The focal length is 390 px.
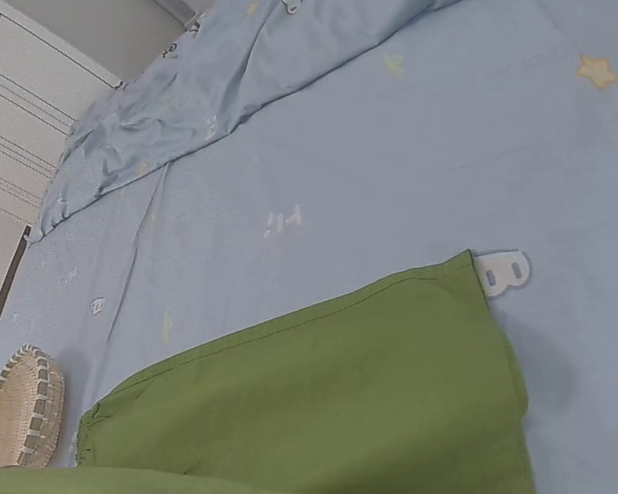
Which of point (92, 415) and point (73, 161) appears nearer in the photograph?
point (92, 415)

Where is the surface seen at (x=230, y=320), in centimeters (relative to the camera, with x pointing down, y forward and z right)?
(7.9, 41.8, -8.2)

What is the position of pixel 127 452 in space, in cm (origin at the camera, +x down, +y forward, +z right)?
(22.4, 36.1, -18.8)

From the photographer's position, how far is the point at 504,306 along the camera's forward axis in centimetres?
27.4

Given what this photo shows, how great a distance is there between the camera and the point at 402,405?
24.6cm

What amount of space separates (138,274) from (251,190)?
0.781 feet

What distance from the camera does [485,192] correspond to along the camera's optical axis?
0.32m

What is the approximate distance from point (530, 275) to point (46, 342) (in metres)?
0.85

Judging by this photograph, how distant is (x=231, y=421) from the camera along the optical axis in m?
0.32

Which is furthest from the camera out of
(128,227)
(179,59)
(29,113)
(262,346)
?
(29,113)

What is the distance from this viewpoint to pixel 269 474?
0.27 meters

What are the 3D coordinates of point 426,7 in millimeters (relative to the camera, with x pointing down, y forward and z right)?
(-291, 465, 156)

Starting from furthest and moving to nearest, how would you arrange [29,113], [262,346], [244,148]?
[29,113], [244,148], [262,346]

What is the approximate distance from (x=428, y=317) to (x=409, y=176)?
148 mm

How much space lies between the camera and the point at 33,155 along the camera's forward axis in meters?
1.56

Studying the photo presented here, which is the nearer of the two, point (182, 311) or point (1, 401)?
point (182, 311)

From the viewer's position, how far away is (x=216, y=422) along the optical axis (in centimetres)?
32.9

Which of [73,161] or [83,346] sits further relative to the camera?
[73,161]

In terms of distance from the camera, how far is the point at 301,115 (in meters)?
0.52

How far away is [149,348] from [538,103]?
0.50m

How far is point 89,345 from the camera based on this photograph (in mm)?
575

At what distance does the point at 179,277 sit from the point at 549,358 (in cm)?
42.8

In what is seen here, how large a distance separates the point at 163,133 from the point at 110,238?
0.23m
